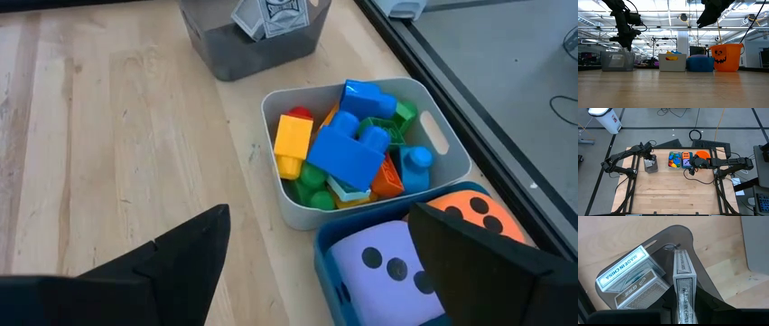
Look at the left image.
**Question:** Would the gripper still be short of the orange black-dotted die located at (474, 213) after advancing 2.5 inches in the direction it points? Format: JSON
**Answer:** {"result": true}

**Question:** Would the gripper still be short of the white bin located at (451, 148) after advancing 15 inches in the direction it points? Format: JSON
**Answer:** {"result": false}

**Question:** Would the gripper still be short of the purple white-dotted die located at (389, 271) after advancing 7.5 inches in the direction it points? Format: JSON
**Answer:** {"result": false}

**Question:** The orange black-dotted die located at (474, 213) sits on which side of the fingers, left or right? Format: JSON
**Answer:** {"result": "right"}

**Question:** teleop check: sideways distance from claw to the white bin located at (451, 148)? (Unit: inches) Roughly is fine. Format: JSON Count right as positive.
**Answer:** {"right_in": 6}

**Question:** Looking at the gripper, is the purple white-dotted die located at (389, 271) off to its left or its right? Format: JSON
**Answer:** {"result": "right"}

